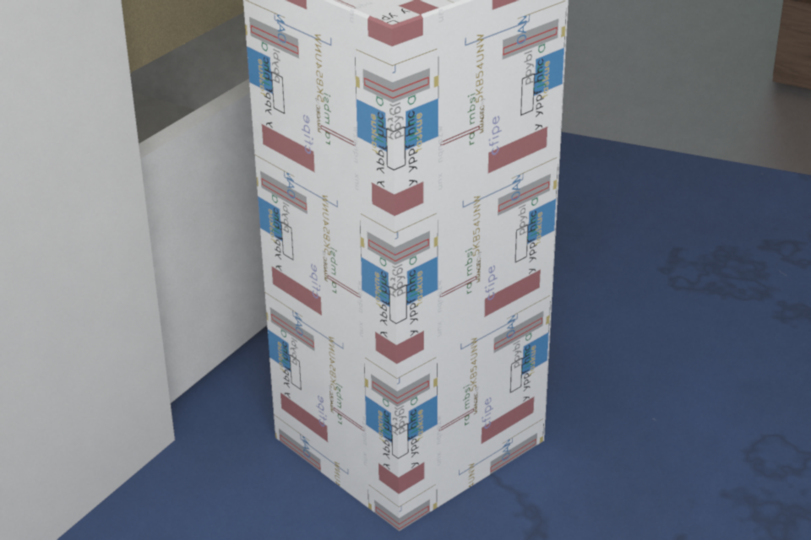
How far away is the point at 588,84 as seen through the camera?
249.3cm

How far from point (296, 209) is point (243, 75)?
0.914ft

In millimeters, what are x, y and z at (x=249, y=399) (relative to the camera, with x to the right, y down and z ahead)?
(-61, 50, 550)

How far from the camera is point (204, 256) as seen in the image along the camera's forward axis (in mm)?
532

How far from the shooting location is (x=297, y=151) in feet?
1.462

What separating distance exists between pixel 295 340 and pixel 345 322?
0.035 m

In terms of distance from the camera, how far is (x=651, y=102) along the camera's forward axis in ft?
7.971

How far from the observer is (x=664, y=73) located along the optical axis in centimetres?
253.0

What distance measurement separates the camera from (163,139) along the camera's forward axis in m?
0.496

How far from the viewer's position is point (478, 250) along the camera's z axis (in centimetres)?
45.3

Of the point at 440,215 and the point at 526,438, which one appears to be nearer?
the point at 440,215

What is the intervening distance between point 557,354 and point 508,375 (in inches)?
3.35

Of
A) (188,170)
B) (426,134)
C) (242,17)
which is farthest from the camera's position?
(242,17)

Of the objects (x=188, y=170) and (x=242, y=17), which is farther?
(x=242, y=17)

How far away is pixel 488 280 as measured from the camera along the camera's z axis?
463mm

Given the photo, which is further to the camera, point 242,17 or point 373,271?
point 242,17

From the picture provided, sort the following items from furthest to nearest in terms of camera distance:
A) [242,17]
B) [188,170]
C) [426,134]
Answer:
[242,17]
[188,170]
[426,134]

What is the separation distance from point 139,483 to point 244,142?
0.133m

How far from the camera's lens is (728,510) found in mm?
494

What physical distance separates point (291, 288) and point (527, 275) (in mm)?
80

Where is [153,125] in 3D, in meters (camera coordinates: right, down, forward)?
(-0.131, -0.075, 0.736)

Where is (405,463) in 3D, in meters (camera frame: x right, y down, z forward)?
(0.000, 0.065, 0.472)

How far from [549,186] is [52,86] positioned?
16.1cm
